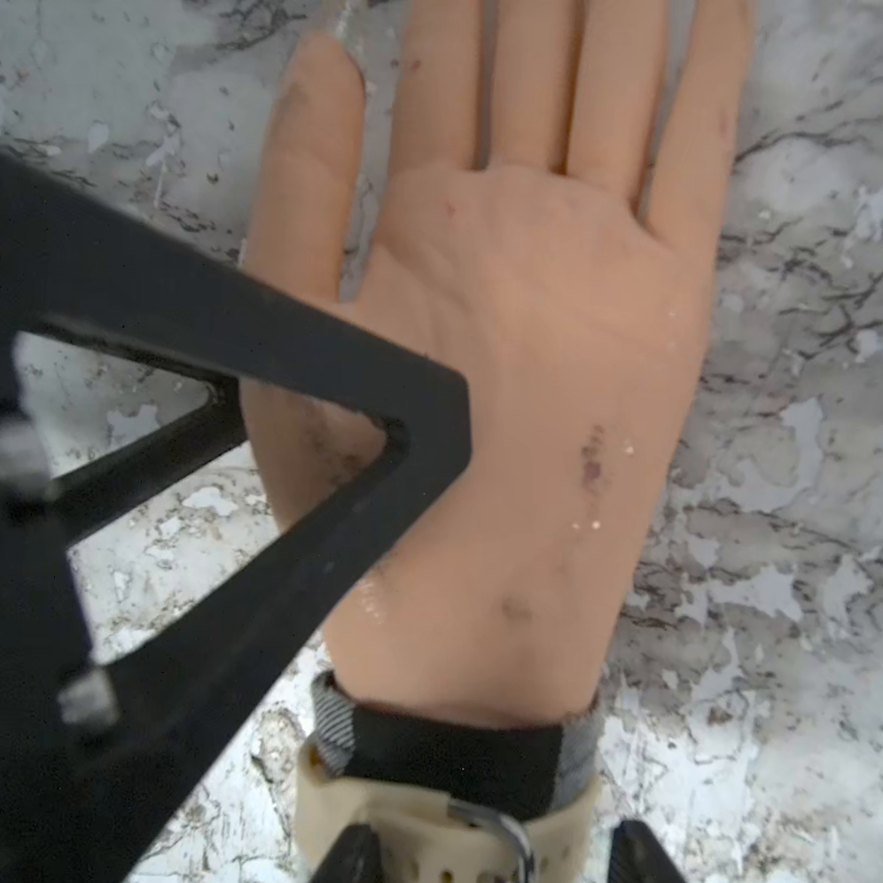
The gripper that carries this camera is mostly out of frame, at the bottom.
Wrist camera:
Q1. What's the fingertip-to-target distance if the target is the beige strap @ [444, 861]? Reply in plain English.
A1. The straight-line distance between the gripper tips and the beige strap @ [444, 861] is 0.007 m.

